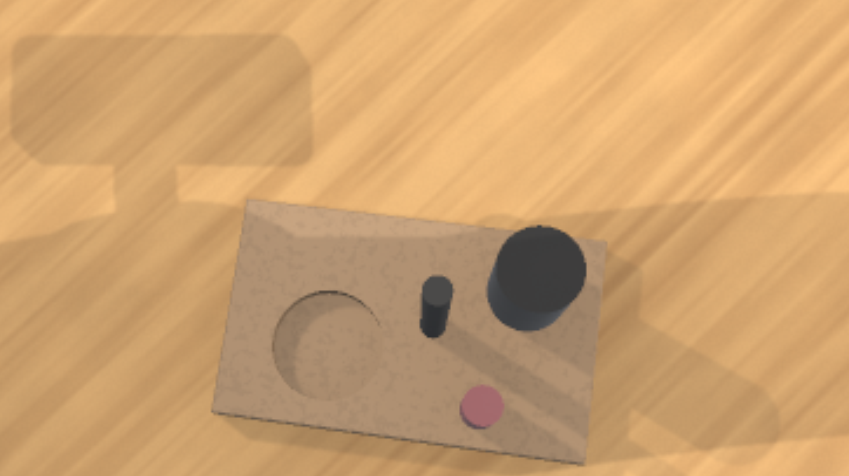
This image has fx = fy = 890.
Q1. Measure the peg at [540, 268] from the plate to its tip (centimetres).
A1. 3

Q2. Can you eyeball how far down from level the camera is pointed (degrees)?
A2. 74

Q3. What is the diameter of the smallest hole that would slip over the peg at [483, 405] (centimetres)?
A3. 1

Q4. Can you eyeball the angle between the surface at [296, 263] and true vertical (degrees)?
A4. 90

